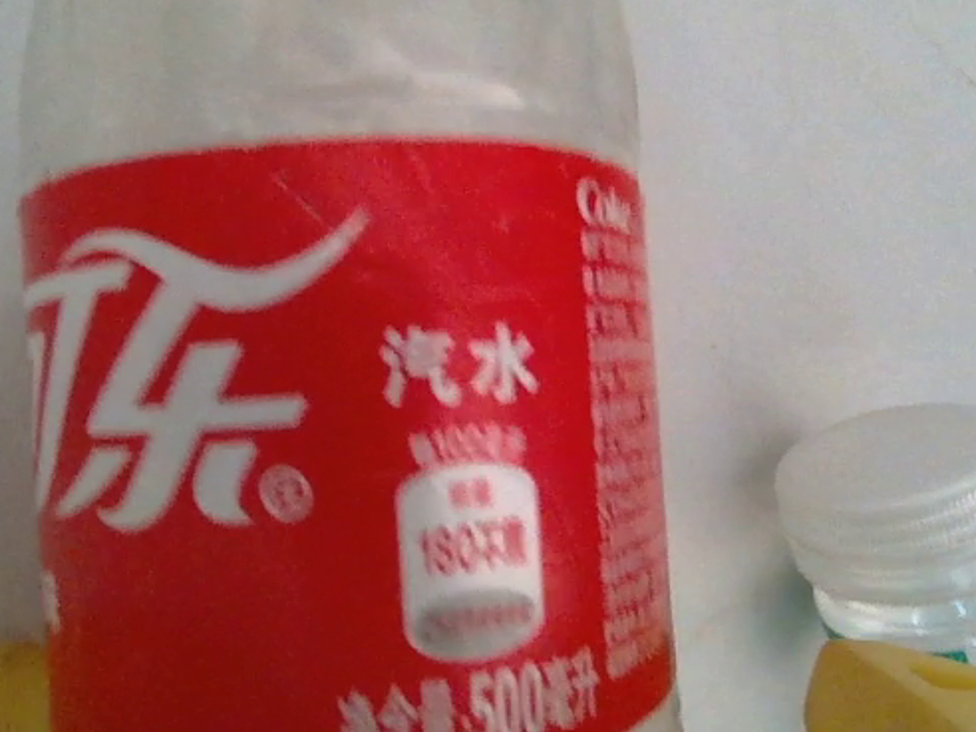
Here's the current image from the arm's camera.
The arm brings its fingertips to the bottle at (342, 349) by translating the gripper 1 centimetre to the left, 5 centimetres up and 1 centimetre back.
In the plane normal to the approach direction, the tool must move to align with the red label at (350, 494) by 1 centimetre to the left and 4 centimetres up.
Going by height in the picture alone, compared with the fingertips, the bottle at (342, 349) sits higher.
